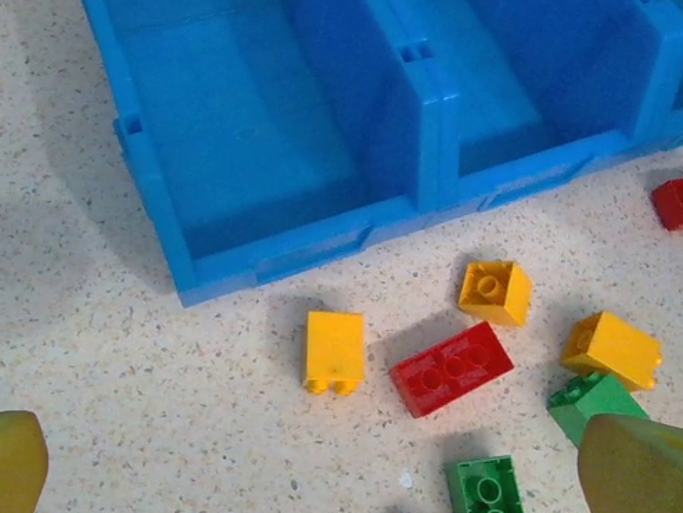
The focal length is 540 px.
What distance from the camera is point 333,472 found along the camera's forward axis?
0.31m

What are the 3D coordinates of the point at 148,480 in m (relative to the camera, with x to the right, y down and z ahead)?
(-0.105, 0.122, 0.289)

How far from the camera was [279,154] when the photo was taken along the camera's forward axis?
0.37 meters

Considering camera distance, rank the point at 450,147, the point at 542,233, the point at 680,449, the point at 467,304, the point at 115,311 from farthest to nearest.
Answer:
the point at 542,233 → the point at 467,304 → the point at 115,311 → the point at 450,147 → the point at 680,449

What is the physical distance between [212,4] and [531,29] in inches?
9.16

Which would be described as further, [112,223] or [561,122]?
[561,122]

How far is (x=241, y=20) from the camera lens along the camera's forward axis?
15.84 inches

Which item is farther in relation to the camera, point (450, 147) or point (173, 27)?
point (173, 27)

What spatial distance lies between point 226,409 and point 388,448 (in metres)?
0.10

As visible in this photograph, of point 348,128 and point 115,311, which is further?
point 348,128

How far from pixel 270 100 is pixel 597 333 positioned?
26.0cm

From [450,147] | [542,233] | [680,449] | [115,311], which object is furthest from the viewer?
[542,233]

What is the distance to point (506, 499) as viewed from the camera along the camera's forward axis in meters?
0.30

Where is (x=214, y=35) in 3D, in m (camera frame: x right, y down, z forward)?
(-0.096, -0.166, 0.394)

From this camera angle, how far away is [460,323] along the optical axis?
350 millimetres

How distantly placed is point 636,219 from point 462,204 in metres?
0.16

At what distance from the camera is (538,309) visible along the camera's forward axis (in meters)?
0.36

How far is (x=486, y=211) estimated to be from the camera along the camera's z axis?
1.256ft

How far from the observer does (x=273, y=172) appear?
14.28 inches

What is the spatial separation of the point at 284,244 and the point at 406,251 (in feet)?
0.34

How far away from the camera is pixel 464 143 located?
395mm

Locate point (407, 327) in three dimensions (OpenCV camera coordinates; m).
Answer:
(0.041, 0.045, 0.343)

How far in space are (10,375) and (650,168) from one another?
459 mm
